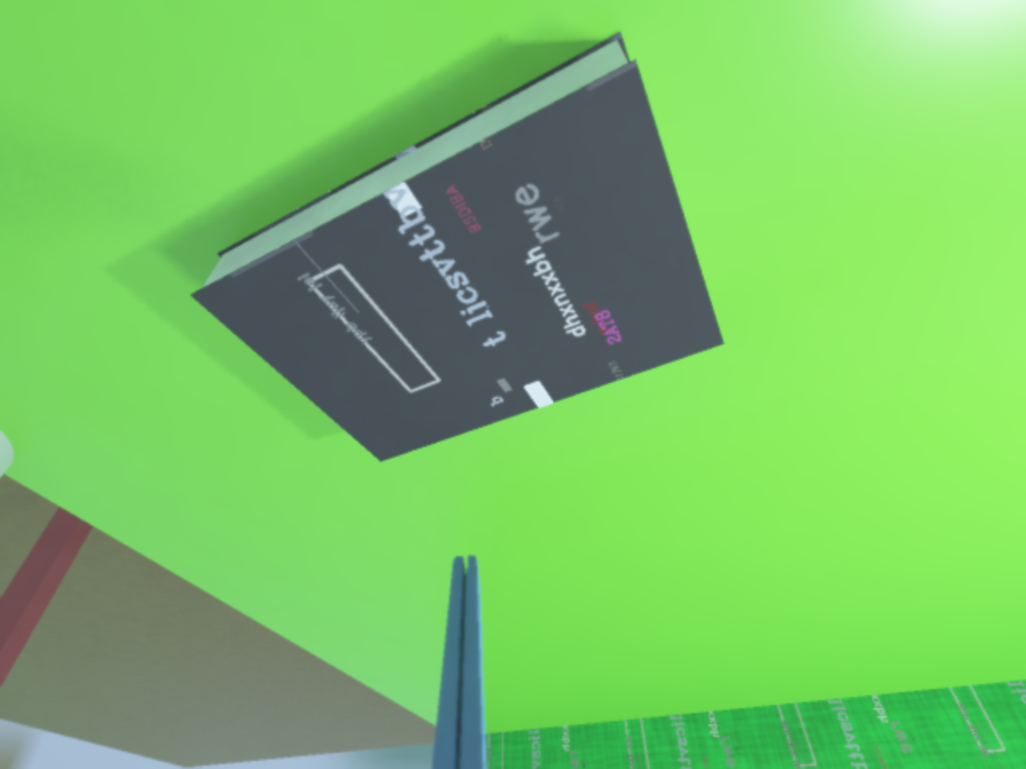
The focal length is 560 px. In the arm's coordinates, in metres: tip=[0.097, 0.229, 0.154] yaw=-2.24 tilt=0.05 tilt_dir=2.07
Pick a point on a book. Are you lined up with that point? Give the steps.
Book: pixel (481, 266)
Going straight down, the gripper lands at: (480, 268)
Gap right in the image ≈ 0.001 m
Gap up in the image ≈ 0.001 m
Image right, in the arm's axes = (cos(yaw), sin(yaw)) = (cos(-2.24), sin(-2.24)) = (-0.620, -0.784)
Image up, in the arm's axes = (-sin(yaw), cos(yaw)) = (0.784, -0.620)
Move = gap right × image right + gap up × image up = 0.001 × (-0.620, -0.784) + 0.001 × (0.784, -0.620) = (0.000, -0.001) m
Goal = tip + move = (0.097, 0.229) + (0.000, -0.001) = (0.097, 0.228) m
Length of the move = √(0.000² + (-0.001)²) = 0.001 m
Lined up (within 0.02 m)? 0.001 < 0.02, so yes
